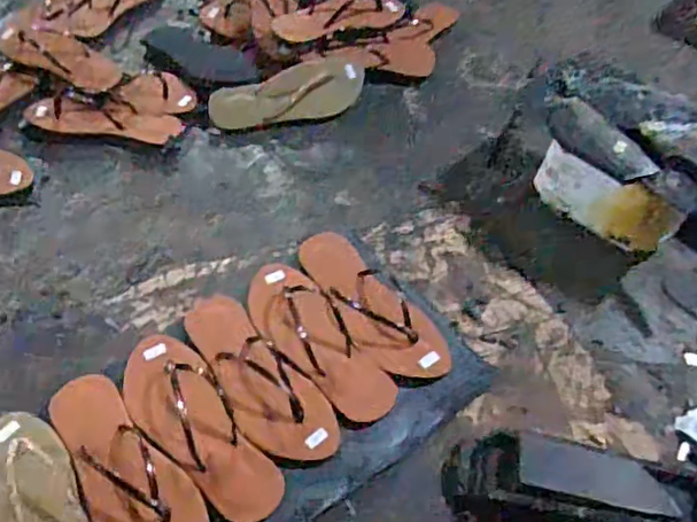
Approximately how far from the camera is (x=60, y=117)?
1004 millimetres

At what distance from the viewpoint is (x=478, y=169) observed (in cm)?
98.5

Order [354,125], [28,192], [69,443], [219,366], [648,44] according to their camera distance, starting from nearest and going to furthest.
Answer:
[69,443] < [219,366] < [28,192] < [354,125] < [648,44]

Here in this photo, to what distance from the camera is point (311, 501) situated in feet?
2.218

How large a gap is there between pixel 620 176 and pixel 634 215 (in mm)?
51

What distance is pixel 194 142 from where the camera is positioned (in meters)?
1.014

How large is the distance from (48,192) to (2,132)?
132 millimetres

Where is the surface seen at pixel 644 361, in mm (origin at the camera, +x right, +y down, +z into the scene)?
(346, 118, 818)

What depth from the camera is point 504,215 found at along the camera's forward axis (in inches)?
37.38

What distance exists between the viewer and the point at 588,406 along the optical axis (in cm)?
77.5

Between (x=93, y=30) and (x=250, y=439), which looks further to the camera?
(x=93, y=30)

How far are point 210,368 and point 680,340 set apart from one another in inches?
22.10

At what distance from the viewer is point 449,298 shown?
0.857 metres

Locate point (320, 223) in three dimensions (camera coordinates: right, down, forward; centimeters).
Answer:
(-3.8, -5.1, 92.7)

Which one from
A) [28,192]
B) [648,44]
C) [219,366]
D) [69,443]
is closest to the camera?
[69,443]

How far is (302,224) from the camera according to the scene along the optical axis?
921 millimetres

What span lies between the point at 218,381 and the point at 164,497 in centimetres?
13.7

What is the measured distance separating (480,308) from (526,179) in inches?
8.71

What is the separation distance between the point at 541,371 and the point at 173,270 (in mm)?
464

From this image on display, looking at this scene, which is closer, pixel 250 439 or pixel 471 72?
pixel 250 439

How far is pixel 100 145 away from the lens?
3.275ft

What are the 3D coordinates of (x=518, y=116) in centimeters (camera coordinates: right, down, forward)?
(24.0, -20.5, 98.8)

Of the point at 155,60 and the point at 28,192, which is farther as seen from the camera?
the point at 155,60
